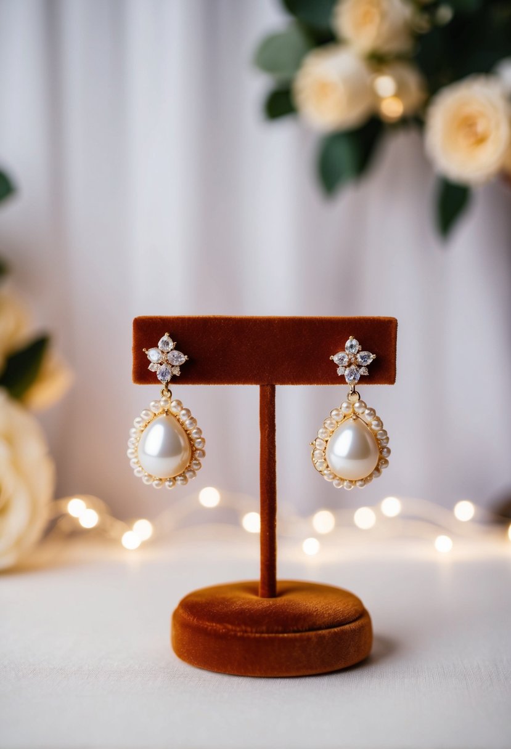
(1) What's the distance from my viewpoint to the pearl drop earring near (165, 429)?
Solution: Close to 10.9 in.
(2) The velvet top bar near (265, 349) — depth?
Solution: I'd estimate 11.1 in.
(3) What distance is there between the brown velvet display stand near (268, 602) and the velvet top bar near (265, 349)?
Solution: The distance is about 2.4 in.
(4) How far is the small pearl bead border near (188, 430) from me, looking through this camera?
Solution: It's about 11.1 in away.
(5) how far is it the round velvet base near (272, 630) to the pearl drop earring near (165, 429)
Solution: It's about 2.1 in.
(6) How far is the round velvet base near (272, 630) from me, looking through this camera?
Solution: Close to 10.6 in.
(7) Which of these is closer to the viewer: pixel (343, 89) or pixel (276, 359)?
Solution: I'd say pixel (276, 359).
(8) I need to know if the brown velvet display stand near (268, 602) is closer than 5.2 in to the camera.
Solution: no
